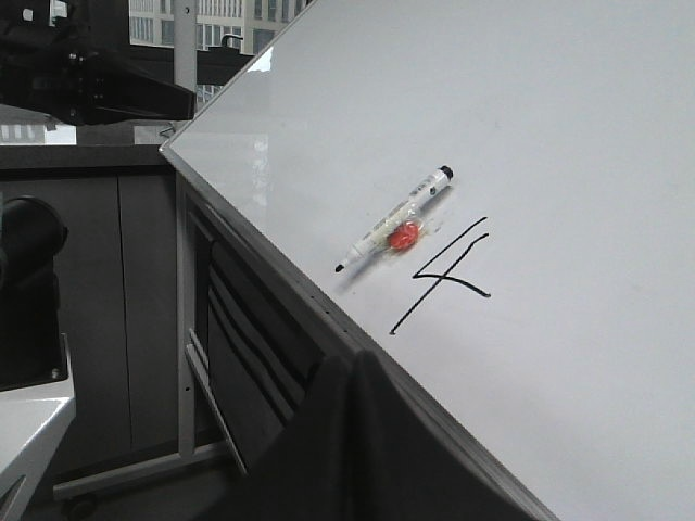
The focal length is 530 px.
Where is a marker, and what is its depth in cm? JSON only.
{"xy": [436, 181], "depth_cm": 45.0}
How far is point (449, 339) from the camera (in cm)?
36.8
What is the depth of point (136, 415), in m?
1.225
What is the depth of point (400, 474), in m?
0.069
